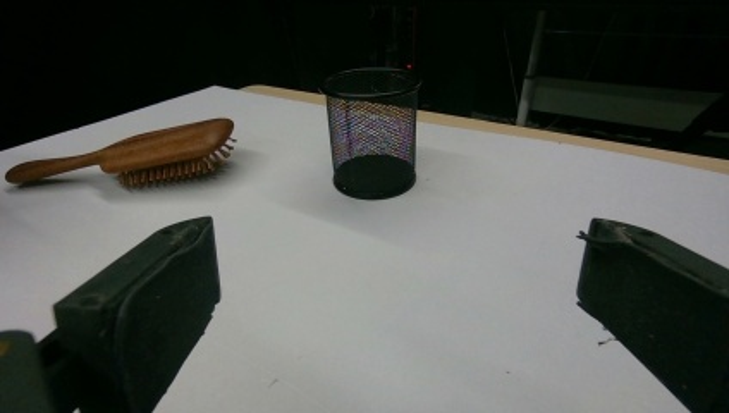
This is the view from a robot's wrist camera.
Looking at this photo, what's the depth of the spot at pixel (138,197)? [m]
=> 0.369 meters
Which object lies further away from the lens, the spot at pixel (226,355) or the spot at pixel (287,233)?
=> the spot at pixel (287,233)
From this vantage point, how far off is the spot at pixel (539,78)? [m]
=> 1.568 meters
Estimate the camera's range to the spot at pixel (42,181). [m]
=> 0.404 meters
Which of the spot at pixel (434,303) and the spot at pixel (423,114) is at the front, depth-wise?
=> the spot at pixel (434,303)
